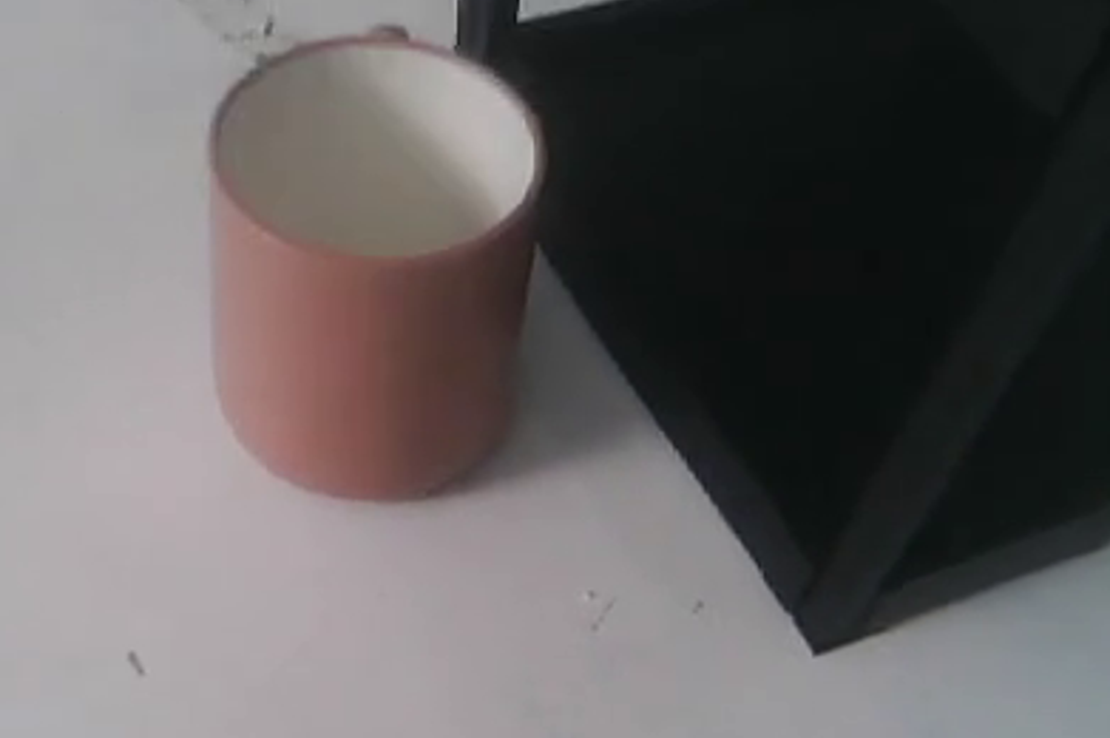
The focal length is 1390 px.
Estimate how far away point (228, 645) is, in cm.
35.7
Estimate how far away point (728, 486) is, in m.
0.38
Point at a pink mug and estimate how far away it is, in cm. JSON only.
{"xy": [373, 271], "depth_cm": 31.1}
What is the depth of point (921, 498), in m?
0.32
